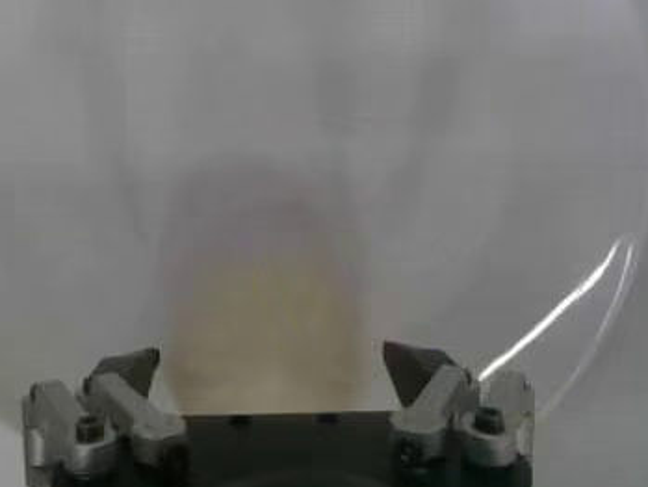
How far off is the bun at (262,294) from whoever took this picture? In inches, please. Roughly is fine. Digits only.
10
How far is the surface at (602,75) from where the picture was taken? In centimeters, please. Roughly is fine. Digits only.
28
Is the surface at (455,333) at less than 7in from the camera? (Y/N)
N
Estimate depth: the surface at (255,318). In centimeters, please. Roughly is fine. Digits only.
26
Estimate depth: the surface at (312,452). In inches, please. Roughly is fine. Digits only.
6
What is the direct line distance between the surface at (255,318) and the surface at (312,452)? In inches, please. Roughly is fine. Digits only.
5
